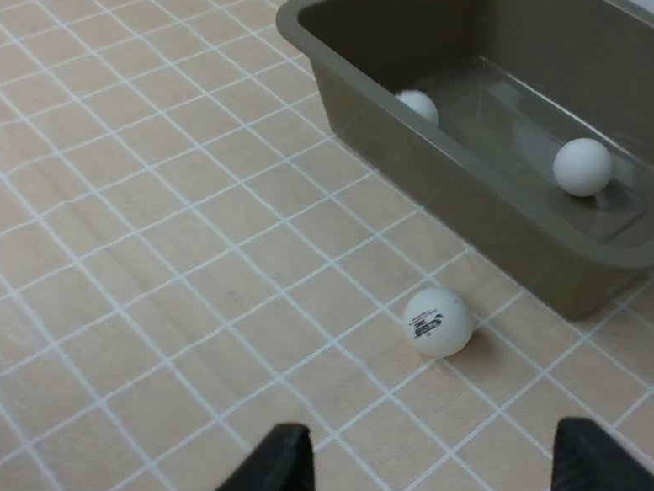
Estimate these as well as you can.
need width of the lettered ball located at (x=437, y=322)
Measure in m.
0.037 meters

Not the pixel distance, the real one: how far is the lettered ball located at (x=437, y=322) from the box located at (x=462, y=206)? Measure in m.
0.090 meters

